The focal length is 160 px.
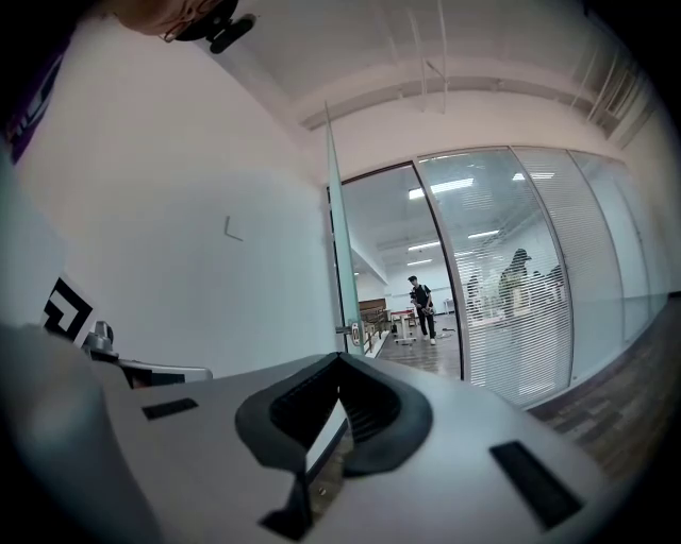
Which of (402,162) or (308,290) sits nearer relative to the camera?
(308,290)

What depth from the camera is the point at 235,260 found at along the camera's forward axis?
0.582 meters

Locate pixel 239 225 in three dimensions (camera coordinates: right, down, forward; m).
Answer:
(-0.432, -0.200, 0.621)

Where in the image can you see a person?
[422, 307]

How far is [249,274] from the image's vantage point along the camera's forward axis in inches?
25.02

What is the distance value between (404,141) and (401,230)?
9.245ft

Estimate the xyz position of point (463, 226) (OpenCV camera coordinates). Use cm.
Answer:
(95.9, -34.8, 103.9)

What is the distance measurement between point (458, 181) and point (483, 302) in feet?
3.332

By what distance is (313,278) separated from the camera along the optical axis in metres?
1.118

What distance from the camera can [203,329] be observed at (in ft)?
1.357

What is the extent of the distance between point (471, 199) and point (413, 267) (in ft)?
11.002

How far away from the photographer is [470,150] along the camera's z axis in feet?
3.441

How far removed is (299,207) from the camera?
1.107 m

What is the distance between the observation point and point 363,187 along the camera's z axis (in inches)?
103.12

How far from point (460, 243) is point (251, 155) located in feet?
4.909

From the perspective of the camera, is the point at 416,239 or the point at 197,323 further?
the point at 416,239

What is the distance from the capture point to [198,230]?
17.58 inches

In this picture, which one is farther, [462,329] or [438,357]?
[438,357]
